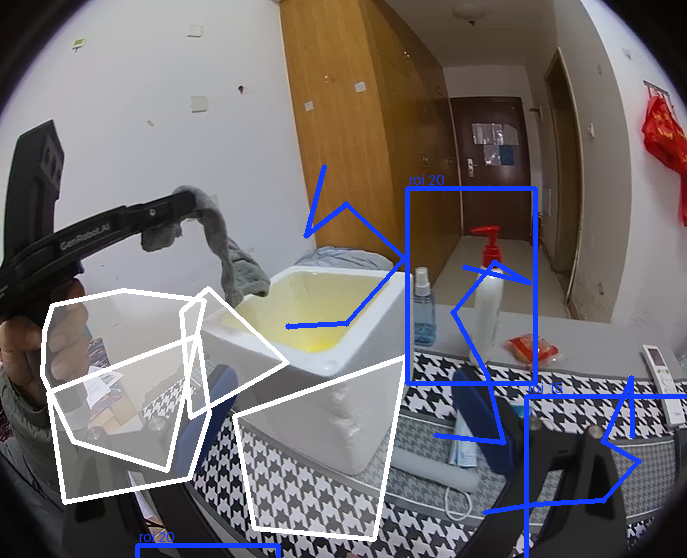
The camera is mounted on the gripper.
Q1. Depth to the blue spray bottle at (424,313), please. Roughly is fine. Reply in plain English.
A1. It's 40 centimeters away.

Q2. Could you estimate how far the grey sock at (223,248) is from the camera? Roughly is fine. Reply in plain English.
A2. That's 19 centimeters.

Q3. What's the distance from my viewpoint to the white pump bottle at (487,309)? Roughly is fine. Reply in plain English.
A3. Maybe 30 centimeters.

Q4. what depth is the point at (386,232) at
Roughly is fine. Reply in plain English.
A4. 146 centimeters.

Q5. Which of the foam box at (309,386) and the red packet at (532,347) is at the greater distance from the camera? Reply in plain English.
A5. Farther: the red packet

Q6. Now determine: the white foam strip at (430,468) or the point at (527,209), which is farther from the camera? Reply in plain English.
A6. The point at (527,209) is further away.

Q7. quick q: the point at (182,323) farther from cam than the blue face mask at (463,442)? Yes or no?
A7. Yes.

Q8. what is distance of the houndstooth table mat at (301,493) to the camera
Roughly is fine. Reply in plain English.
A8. Looks like 21 centimeters.

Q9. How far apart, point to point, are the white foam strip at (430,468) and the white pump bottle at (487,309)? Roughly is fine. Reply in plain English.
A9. Around 21 centimeters.

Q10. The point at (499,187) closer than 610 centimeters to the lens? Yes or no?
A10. Yes.

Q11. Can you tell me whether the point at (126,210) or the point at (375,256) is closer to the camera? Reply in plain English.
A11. Going with the point at (126,210).

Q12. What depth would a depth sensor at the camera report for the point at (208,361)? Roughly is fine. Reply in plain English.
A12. The point at (208,361) sits about 45 centimeters away.

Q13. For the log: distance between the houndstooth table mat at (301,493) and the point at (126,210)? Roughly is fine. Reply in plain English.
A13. My estimate is 29 centimeters.

